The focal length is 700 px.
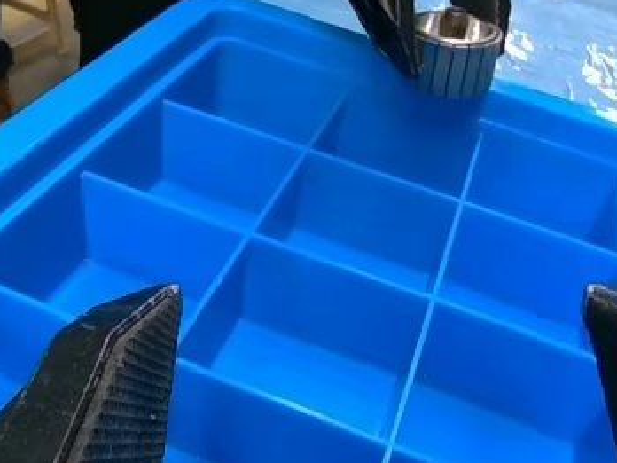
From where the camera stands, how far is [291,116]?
0.913ft

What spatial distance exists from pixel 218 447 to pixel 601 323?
0.338 ft

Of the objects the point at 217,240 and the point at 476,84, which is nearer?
the point at 217,240

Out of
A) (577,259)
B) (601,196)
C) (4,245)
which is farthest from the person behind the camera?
(601,196)

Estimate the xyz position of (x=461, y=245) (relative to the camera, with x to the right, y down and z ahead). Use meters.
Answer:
(0.050, 0.005, 0.229)

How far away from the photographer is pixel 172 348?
100 millimetres

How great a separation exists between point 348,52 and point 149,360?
0.198 meters

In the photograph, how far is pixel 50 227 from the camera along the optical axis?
194mm

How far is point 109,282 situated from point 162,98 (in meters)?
0.068

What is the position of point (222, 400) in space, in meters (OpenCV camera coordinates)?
(-0.019, 0.038, 0.157)

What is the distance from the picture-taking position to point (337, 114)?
0.861ft

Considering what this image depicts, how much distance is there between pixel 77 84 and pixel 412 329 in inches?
4.85

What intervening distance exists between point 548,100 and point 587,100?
16.2cm

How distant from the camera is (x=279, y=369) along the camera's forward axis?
7.86 inches

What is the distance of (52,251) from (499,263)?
0.455ft

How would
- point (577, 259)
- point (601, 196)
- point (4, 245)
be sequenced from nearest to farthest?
point (4, 245) → point (577, 259) → point (601, 196)

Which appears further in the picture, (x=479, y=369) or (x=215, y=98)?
(x=215, y=98)

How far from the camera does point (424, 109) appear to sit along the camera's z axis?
0.862ft

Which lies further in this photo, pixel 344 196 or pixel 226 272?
pixel 344 196

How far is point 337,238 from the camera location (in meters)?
0.240

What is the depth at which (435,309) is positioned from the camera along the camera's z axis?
18.8 cm

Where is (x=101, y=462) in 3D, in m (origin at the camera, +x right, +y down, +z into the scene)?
(-0.020, 0.023, 0.069)

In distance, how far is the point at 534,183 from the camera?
262 mm
